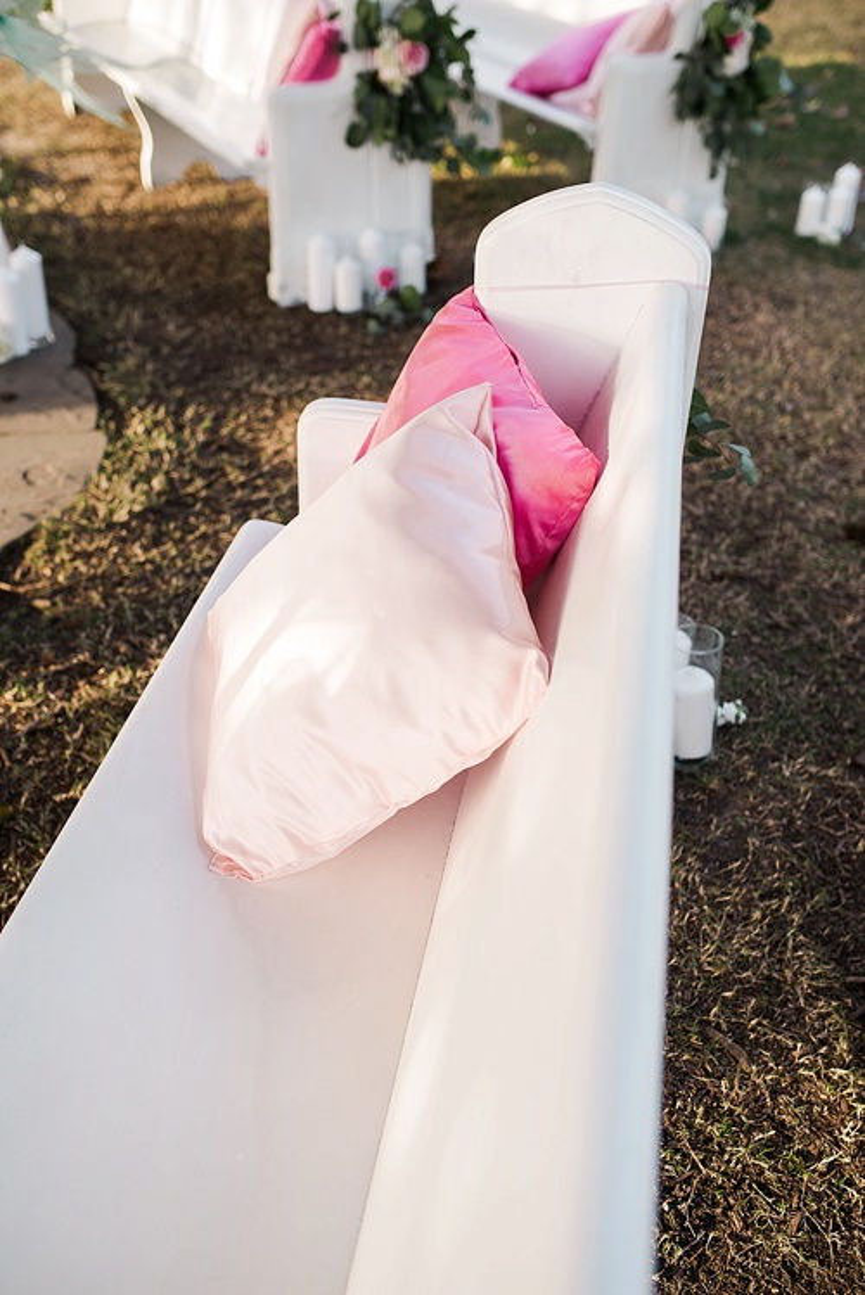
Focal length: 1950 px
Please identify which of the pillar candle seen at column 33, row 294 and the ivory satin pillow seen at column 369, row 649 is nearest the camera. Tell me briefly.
It's the ivory satin pillow.
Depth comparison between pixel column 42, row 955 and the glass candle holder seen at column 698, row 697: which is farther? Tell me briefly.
The more distant is the glass candle holder seen at column 698, row 697.
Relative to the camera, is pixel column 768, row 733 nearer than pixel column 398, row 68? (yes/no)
Yes.
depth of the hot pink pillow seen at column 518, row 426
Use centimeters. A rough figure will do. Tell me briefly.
The hot pink pillow seen at column 518, row 426 sits about 196 centimetres away.
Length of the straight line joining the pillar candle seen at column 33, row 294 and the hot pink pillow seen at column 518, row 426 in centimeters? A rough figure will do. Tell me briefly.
That's roughly 203 centimetres.
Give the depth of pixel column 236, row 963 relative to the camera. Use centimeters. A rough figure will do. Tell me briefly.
Depth: 185 centimetres.
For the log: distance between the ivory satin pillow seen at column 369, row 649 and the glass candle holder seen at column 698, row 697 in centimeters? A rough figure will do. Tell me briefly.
approx 85 centimetres
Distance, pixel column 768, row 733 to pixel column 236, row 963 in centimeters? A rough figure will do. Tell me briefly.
I'd say 108 centimetres.
